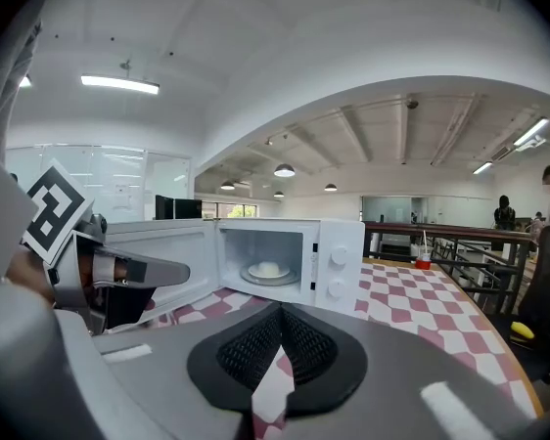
[request] the point at column 238, row 251 vs the point at column 363, row 297, which is further away
[reply] The point at column 238, row 251.
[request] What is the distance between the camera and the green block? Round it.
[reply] Not in this picture.
[request] At what distance from the camera does the turntable appear? Round it.
[reply] 19 in.
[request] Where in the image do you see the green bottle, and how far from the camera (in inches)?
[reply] Can't see any green bottle.
